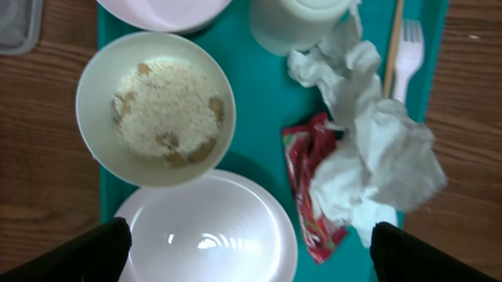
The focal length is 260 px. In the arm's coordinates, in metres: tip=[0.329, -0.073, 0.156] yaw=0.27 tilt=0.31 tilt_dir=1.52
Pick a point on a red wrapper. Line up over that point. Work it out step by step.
Red wrapper: at (309, 140)
Spot straight below the gripper: (234, 149)
Error right in the picture: about 0.067 m
Error up in the picture: about 0.013 m
Picture right, in the arm's axes = (cos(yaw), sin(yaw)) = (cos(0.27), sin(0.27)) = (0.964, 0.267)
Picture up, in the arm's axes = (-sin(yaw), cos(yaw)) = (-0.267, 0.964)
Move = error right * picture right + error up * picture up = 0.067 * (0.964, 0.267) + 0.013 * (-0.267, 0.964) = (0.061, 0.030) m
Target = tip + move = (0.329, -0.073) + (0.061, 0.030) = (0.390, -0.043) m
Length of the move = sqrt(0.061^2 + 0.030^2) = 0.068 m
Lined up already (within 0.02 m)? 0.068 >= 0.02, so no
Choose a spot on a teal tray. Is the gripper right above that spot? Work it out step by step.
Teal tray: at (267, 91)
Spot straight below the gripper: (234, 149)
Error right in the picture: about 0.031 m
Error up in the picture: about 0.057 m
Picture right, in the arm's axes = (cos(yaw), sin(yaw)) = (cos(0.27), sin(0.27)) = (0.964, 0.267)
Picture up, in the arm's axes = (-sin(yaw), cos(yaw)) = (-0.267, 0.964)
Move = error right * picture right + error up * picture up = 0.031 * (0.964, 0.267) + 0.057 * (-0.267, 0.964) = (0.015, 0.063) m
Target = tip + move = (0.329, -0.073) + (0.015, 0.063) = (0.344, -0.010) m
Length of the move = sqrt(0.015^2 + 0.063^2) = 0.065 m
Lined up (within 0.02 m)? 0.065 >= 0.02, so no
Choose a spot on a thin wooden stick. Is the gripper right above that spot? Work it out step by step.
Thin wooden stick: at (389, 61)
Spot straight below the gripper: (234, 149)
Error right in the picture: about 0.147 m
Error up in the picture: about 0.087 m
Picture right, in the arm's axes = (cos(yaw), sin(yaw)) = (cos(0.27), sin(0.27)) = (0.964, 0.267)
Picture up, in the arm's axes = (-sin(yaw), cos(yaw)) = (-0.267, 0.964)
Move = error right * picture right + error up * picture up = 0.147 * (0.964, 0.267) + 0.087 * (-0.267, 0.964) = (0.118, 0.123) m
Target = tip + move = (0.329, -0.073) + (0.118, 0.123) = (0.447, 0.050) m
Length of the move = sqrt(0.118^2 + 0.123^2) = 0.170 m
Lined up (within 0.02 m)? 0.170 >= 0.02, so no
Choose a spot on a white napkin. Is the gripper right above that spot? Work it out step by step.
White napkin: at (380, 175)
Spot straight below the gripper: (234, 149)
Error right in the picture: about 0.108 m
Error up in the picture: about -0.007 m
Picture right, in the arm's axes = (cos(yaw), sin(yaw)) = (cos(0.27), sin(0.27)) = (0.964, 0.267)
Picture up, in the arm's axes = (-sin(yaw), cos(yaw)) = (-0.267, 0.964)
Move = error right * picture right + error up * picture up = 0.108 * (0.964, 0.267) + (-0.007) * (-0.267, 0.964) = (0.106, 0.022) m
Target = tip + move = (0.329, -0.073) + (0.106, 0.022) = (0.435, -0.051) m
Length of the move = sqrt(0.106^2 + 0.022^2) = 0.108 m
Lined up (within 0.02 m)? 0.108 >= 0.02, so no
